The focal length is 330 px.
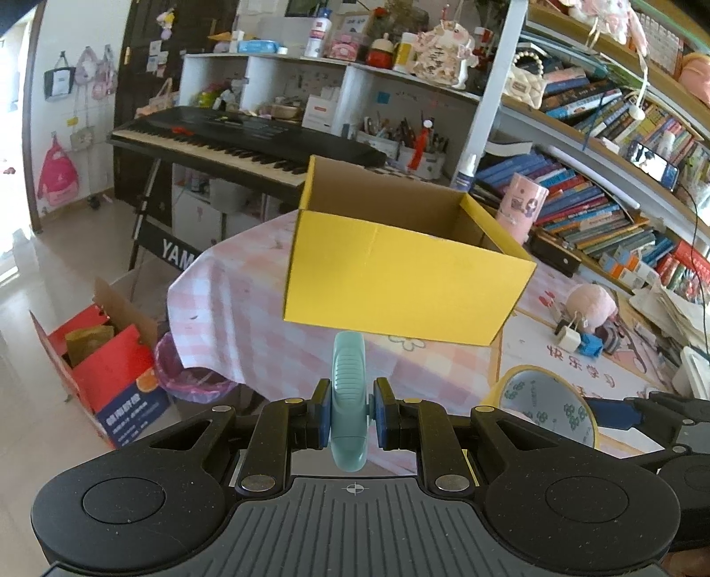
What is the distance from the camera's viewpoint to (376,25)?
30.80 inches

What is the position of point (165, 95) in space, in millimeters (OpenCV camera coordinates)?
(-1041, -1144, 1304)

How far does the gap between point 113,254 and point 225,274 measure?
63.69 inches

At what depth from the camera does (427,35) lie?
1.980 ft

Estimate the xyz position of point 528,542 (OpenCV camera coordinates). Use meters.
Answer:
(0.029, 0.040, 0.040)

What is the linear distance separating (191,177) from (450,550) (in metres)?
1.51

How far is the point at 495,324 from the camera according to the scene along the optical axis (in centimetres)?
34.9

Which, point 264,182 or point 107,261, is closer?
point 264,182

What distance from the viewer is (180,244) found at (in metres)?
1.04

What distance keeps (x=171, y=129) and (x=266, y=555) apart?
1144mm

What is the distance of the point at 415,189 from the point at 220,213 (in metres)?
1.00

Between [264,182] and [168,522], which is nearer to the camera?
[168,522]

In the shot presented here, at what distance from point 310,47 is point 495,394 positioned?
1.09 metres

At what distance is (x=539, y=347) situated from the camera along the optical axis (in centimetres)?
40.0

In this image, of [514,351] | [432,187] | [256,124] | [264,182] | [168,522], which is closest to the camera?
[168,522]

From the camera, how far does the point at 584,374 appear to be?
378mm

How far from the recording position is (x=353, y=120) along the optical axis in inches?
37.27

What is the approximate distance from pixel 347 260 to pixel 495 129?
0.91 meters

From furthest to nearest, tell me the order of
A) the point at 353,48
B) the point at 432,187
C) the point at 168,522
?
the point at 353,48 > the point at 432,187 > the point at 168,522

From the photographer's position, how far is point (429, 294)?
313mm

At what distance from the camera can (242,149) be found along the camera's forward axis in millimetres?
756

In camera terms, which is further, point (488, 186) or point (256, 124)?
point (256, 124)

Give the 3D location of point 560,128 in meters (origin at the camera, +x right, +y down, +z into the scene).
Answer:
(0.492, -0.431, 0.607)
